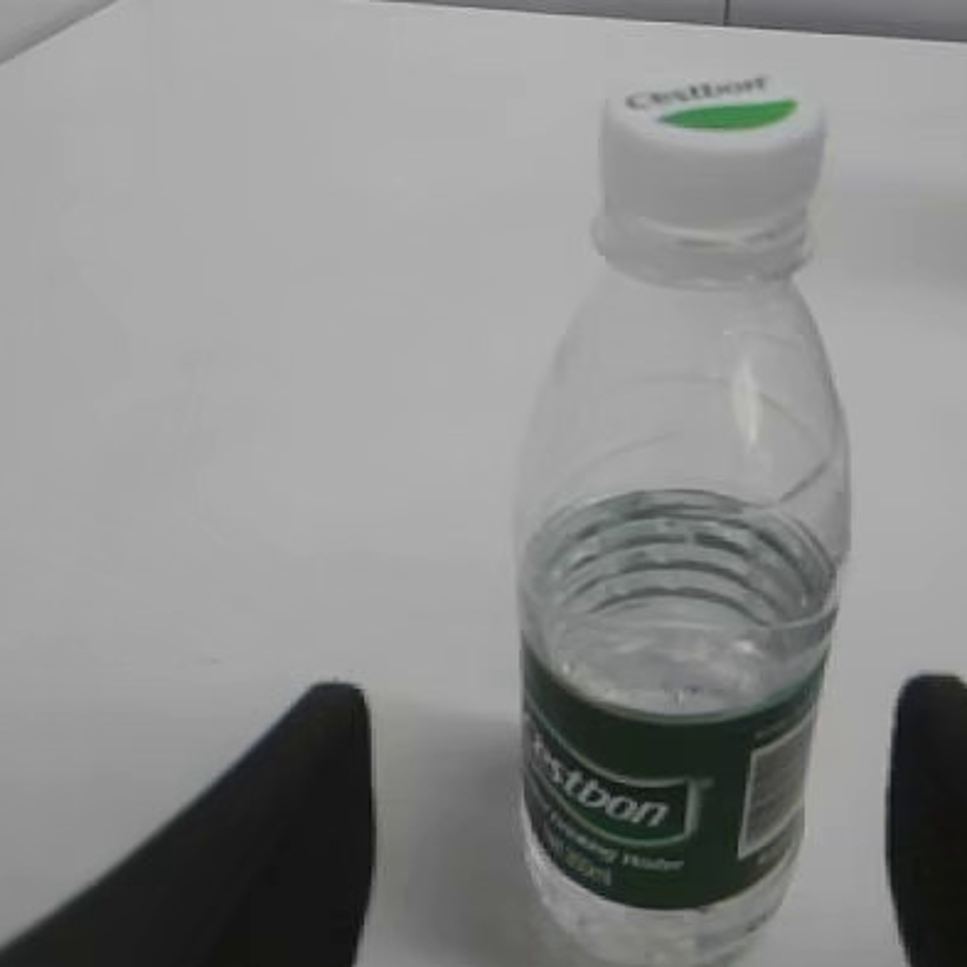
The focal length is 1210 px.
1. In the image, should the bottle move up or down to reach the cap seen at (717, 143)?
up
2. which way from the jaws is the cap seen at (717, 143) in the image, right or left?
right
